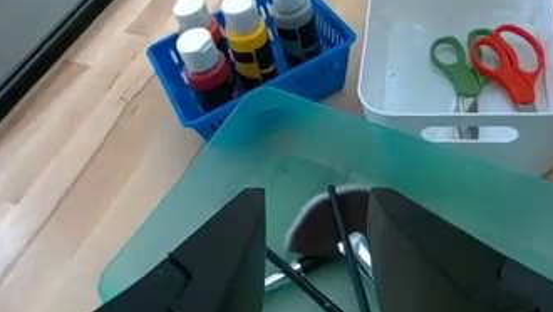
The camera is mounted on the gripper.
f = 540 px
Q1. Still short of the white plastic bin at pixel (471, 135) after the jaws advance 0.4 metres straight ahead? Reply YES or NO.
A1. NO.

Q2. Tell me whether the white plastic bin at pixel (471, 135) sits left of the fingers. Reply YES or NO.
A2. NO.

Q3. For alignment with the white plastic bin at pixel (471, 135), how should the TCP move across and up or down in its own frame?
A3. Right: 0.120 metres, then down: 0.077 metres.

